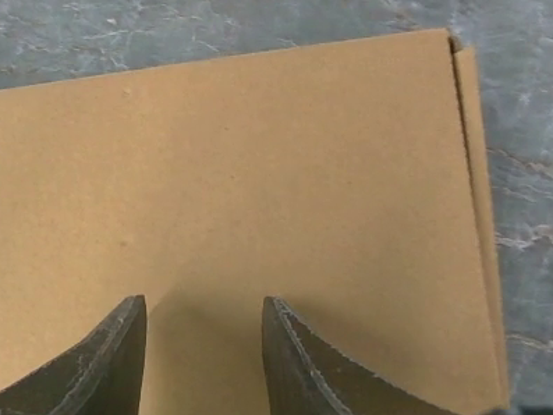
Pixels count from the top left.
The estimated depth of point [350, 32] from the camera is twenty-four centimetres.
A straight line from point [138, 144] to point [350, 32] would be eleven centimetres long.
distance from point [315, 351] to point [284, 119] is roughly nine centimetres
